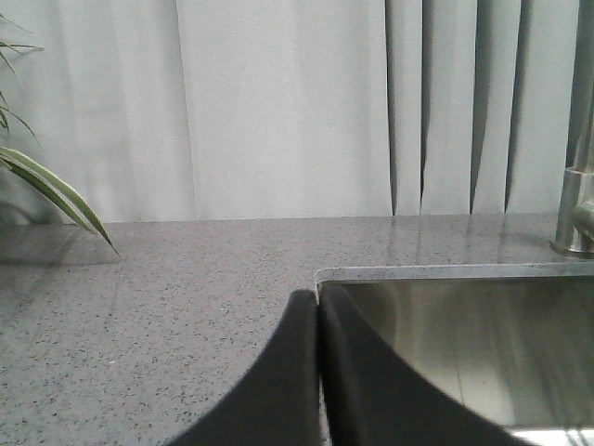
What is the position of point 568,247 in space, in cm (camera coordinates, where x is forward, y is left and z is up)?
(50.7, -30.8, -4.9)

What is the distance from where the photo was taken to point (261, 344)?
355 millimetres

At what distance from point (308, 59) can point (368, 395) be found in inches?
22.43

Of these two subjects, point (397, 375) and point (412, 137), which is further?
point (412, 137)

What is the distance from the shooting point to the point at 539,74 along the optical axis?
1.952 ft

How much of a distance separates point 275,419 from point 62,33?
25.76 inches

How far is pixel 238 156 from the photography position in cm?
62.9

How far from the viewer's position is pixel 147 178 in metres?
0.640

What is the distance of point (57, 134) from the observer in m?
0.634

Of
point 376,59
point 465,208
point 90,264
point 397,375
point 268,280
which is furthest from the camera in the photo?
point 465,208

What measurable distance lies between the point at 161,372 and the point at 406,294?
24.9cm

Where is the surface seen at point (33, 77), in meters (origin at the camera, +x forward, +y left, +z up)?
(0.613, 0.334, 0.166)

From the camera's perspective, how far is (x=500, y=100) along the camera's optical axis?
0.603 metres

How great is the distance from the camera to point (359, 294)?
466mm

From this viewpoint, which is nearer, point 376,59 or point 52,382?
point 52,382

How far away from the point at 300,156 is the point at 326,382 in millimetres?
544

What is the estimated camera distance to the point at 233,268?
1.630 ft

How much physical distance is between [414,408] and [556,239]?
538 millimetres

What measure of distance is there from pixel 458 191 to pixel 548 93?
0.167 m

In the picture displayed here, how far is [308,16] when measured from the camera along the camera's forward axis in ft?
1.909

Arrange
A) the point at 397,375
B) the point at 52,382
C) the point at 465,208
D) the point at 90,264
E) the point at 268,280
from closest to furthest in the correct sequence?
the point at 397,375, the point at 52,382, the point at 268,280, the point at 90,264, the point at 465,208

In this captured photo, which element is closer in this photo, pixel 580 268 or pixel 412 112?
pixel 580 268

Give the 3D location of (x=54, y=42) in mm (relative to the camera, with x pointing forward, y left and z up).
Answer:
(600, 301, 208)
